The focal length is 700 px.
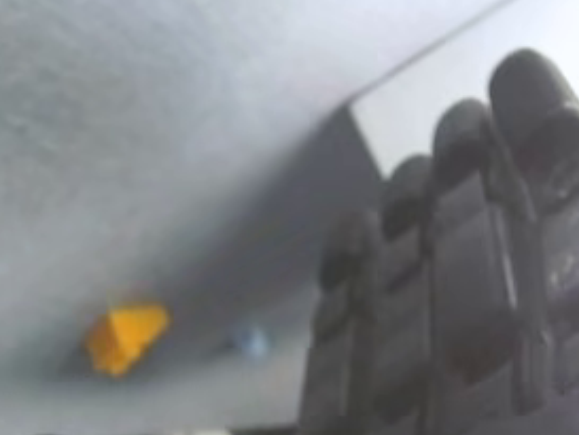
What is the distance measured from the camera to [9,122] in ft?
0.700

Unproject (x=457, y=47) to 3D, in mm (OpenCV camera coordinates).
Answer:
(59, -59, 255)

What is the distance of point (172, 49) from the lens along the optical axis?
213 mm

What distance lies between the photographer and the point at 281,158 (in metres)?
0.289

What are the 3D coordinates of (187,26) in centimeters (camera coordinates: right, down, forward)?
(-2.7, -5.1, 20.8)

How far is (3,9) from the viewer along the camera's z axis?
180 mm

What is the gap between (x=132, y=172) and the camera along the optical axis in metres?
0.258

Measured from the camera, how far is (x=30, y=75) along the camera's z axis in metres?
0.202

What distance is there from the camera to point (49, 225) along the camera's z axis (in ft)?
0.876

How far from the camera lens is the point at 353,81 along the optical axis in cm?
26.1

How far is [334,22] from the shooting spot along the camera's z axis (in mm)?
230
